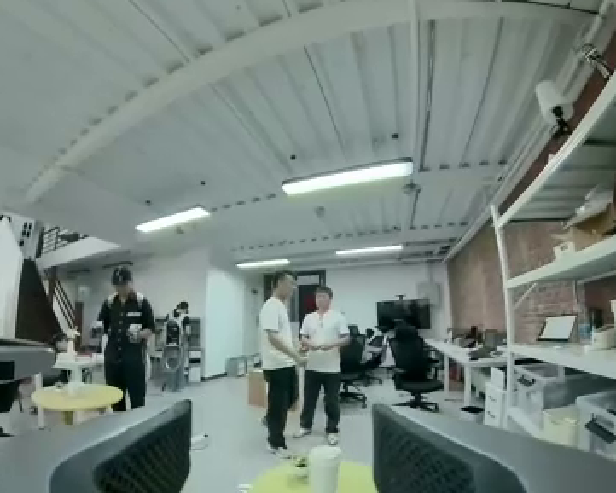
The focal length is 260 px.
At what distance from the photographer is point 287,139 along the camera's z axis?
2.405m

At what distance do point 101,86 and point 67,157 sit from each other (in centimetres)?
100.3

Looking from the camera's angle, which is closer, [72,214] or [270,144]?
[270,144]

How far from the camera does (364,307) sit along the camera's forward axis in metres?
5.728

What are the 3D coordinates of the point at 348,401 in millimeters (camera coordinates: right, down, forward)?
(652, 2293, 3399)

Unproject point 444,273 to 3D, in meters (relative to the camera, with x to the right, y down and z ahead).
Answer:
(3.171, 0.571, 5.631)

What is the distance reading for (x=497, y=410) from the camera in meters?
1.667

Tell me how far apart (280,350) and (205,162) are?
2.077 metres

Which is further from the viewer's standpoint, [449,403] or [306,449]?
[449,403]

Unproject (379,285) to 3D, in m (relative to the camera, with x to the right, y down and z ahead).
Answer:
(1.661, 0.881, 5.804)

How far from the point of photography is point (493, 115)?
78.24 inches

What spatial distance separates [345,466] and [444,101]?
8.373 ft

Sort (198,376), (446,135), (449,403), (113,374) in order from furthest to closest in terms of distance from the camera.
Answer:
(198,376), (449,403), (446,135), (113,374)

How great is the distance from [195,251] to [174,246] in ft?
1.619

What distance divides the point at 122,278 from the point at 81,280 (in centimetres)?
601.2

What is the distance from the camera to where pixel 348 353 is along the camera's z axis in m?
3.714

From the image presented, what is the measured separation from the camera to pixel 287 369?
2.060 metres

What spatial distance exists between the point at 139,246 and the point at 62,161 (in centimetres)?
334.6

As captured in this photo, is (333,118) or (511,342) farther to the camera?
(333,118)

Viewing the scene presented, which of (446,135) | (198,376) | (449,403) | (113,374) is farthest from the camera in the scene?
(198,376)

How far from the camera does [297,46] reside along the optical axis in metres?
1.296

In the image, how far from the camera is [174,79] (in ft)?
4.841

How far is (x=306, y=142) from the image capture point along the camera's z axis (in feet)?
8.048
